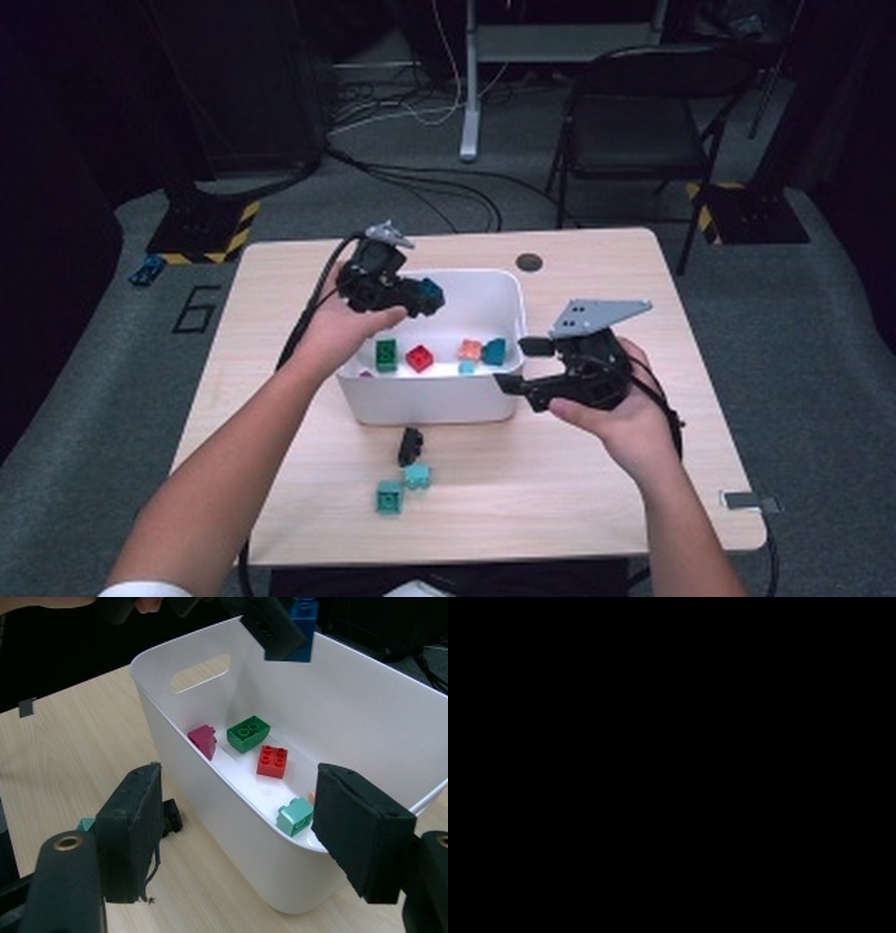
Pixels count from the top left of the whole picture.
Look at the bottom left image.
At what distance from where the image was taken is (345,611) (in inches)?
66.17

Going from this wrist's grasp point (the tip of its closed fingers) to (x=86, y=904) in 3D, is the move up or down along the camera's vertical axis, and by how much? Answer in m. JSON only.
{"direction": "down", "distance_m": 0.018}

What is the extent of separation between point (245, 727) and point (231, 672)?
0.243 feet

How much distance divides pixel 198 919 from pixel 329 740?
237 mm

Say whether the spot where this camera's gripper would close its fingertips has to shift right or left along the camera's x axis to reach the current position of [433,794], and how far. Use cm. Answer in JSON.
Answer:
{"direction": "right", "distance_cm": 11.5}

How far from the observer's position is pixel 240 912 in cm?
27.5

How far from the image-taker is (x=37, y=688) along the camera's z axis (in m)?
0.83

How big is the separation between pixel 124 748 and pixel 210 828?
192mm

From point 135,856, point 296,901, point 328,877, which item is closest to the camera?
point 135,856

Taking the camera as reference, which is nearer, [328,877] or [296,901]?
[328,877]

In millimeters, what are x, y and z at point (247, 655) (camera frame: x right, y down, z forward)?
(28, -135, 373)

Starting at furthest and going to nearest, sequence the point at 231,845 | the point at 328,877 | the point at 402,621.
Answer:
the point at 402,621 → the point at 231,845 → the point at 328,877

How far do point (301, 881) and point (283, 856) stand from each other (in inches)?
1.14

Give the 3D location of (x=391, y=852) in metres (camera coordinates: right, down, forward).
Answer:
(0.038, 0.020, 0.070)

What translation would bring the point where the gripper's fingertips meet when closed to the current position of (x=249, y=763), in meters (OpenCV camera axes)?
(0.028, -0.009, 0.273)

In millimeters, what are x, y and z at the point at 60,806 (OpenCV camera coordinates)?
(-195, 49, 355)

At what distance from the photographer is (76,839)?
0.07 meters

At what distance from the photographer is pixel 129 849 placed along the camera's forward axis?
0.233 feet

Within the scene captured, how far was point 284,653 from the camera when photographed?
196mm

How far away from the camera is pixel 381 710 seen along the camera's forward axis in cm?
28.5

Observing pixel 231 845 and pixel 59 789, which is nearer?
pixel 231 845

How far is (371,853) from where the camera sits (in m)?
0.07

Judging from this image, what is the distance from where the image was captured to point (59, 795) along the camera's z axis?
36.6 cm

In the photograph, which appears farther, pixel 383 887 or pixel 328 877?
pixel 328 877

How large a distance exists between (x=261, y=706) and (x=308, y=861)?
28.1cm

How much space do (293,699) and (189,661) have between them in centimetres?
13.2

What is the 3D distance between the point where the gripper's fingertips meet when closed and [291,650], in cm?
12.1
